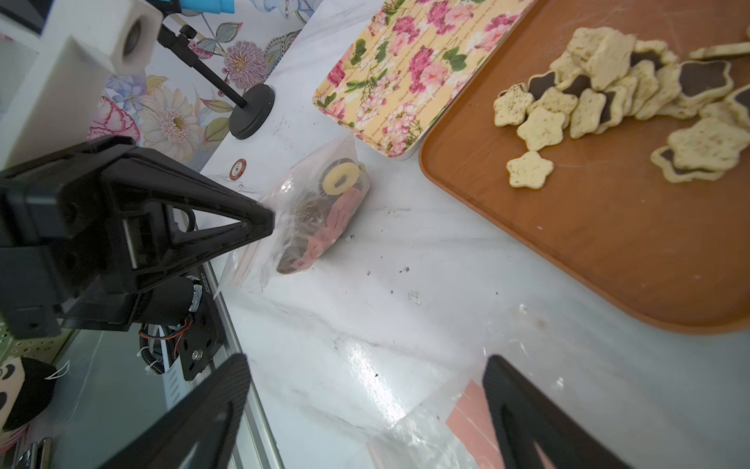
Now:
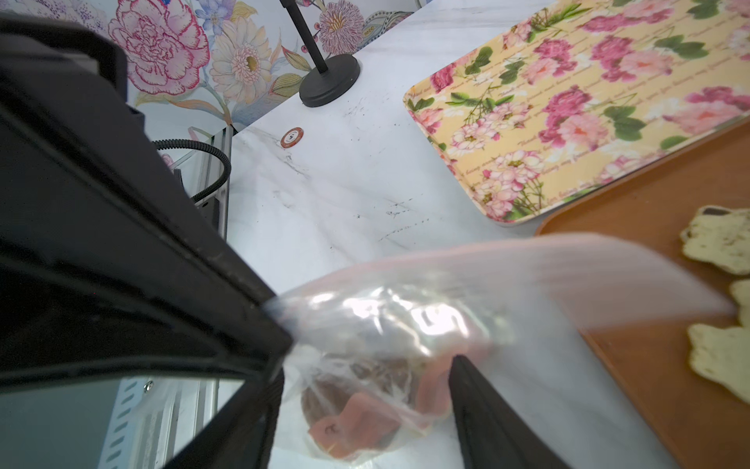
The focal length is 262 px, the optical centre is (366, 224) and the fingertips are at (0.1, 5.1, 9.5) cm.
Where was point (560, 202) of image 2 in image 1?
[428, 126]
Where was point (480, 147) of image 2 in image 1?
[376, 114]
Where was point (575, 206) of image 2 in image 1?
[437, 125]
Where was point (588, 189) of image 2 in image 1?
[442, 110]
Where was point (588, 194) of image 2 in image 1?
[442, 114]
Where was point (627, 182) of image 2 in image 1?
[461, 96]
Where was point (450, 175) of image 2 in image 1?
[360, 141]
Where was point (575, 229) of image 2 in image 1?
[442, 140]
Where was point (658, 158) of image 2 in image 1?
[473, 74]
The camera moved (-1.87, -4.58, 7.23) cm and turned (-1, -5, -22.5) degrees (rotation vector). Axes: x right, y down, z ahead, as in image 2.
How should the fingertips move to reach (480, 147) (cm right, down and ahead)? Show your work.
Same point in image 1: (376, 114)
Lens distortion: small, but non-square pixels can throw off triangulation
Depth by eye ~ 24.7 cm
Right of the camera ~ 10.8 cm
Down from the camera ~ -6.7 cm
From the fingertips = (right, down, depth) - fingertips = (10.8, -6.7, 24.7) - (0.1, 5.1, 9.5) = (10.7, -11.8, 15.2) cm
If I closed now, would that point be between the fingertips? no
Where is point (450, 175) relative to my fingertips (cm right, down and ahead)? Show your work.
Same point in image 1: (360, 141)
Lens distortion: small
Corrected for the turn = (360, 141) rotated by (1, 5, 22.5) degrees = (416, 144)
Shift in x = 416 - 450 = -34 px
Pixels from centre = 416 - 366 = 50 px
Depth = (focal length * move right - pixels from centre * move ahead) / shift = (262 * (-1.87) - 50 * 7.23) / (-34) = (-489.94 - 361.5) / (-34) = -851.44 / (-34) = 25.0 cm
Right of the camera ~ 8.1 cm
Down from the camera ~ -4.4 cm
From the fingertips = (right, down, depth) - fingertips = (8.1, -4.4, 25.0) - (0.1, 5.1, 9.5) = (8.0, -9.5, 15.5) cm
If I closed now, would that point be between the fingertips? no
